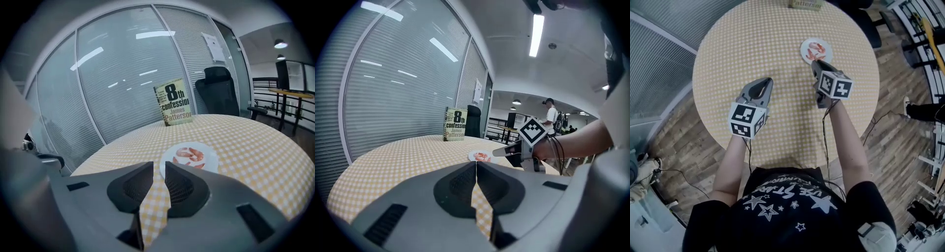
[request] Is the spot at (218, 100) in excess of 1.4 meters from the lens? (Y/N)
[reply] N.
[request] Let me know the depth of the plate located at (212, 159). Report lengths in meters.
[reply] 0.153
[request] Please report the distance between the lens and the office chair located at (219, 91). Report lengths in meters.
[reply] 0.631
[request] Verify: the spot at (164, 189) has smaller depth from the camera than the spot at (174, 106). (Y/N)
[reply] Y.
